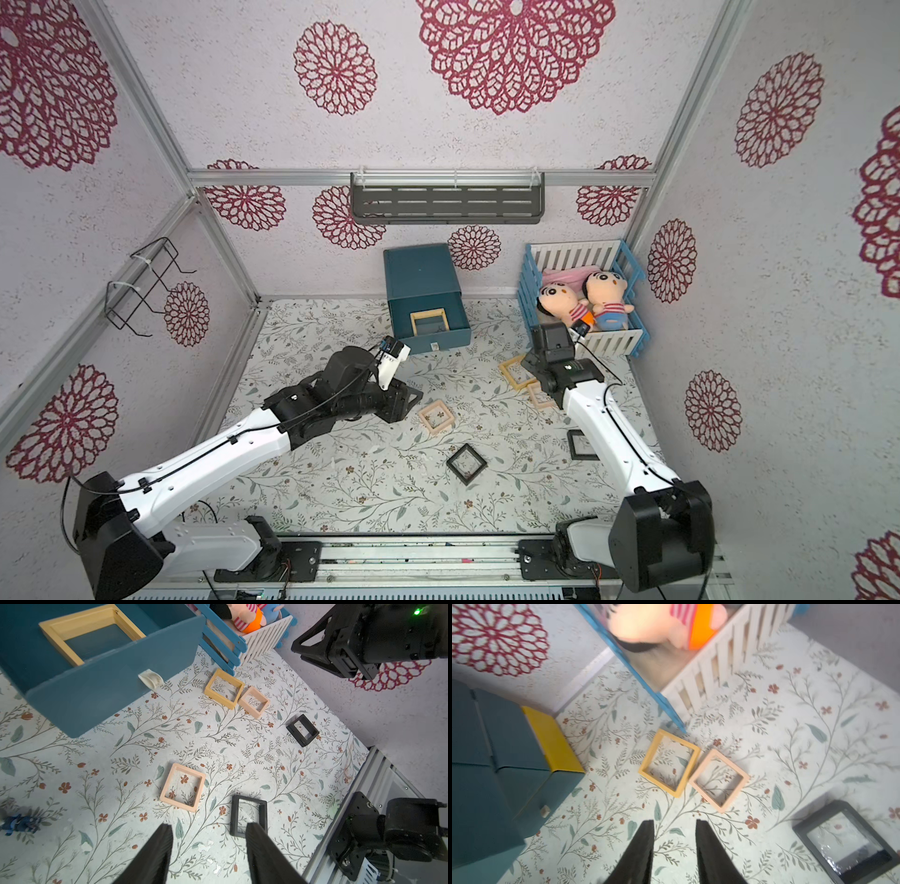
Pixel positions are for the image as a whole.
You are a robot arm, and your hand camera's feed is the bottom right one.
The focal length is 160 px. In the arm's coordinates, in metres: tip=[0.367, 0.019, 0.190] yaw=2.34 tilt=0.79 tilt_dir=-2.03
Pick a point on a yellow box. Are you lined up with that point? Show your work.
Yellow box: pixel (670, 763)
Spot straight below the gripper: (709, 805)
Gap right in the picture ≈ -0.073 m
Gap up in the picture ≈ 0.067 m
Picture right, in the arm's axes = (cos(yaw), sin(yaw)) = (cos(2.34), sin(2.34)) = (-0.696, 0.718)
Picture up, in the arm's axes = (-sin(yaw), cos(yaw)) = (-0.718, -0.696)
Move = gap right · picture right + gap up · picture up = -0.073 · (-0.696, 0.718) + 0.067 · (-0.718, -0.696) = (0.003, -0.099) m
Target = tip + move = (0.367, 0.019) + (0.003, -0.099) = (0.370, -0.080) m
Length of the move = √(0.003² + (-0.099)²) = 0.099 m
Lined up (within 0.02 m)? 0.099 ≥ 0.02, so no
